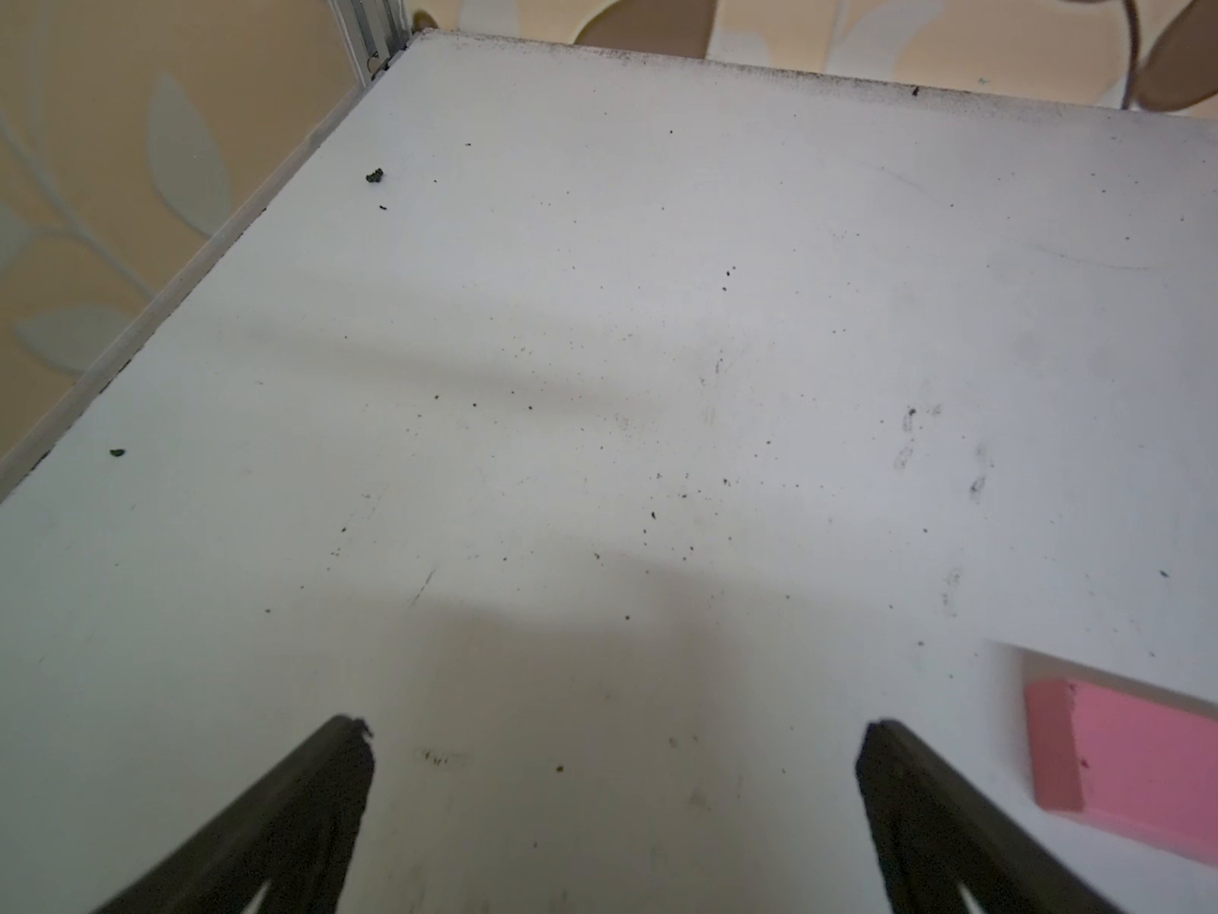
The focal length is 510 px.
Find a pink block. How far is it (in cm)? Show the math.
Location: (1186, 783)
Opposite edges: (1169, 851), (1212, 719)
Span in the image = √((1212 − 1169)² + (851 − 719)²) = 139 px
True span ≈ 3.2 cm
Depth = focal length × true span / span in the image = 510 × 3.2 / 139 = 11.7 cm
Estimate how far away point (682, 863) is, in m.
0.121
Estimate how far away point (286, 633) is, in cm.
14.6
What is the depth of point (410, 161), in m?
0.268
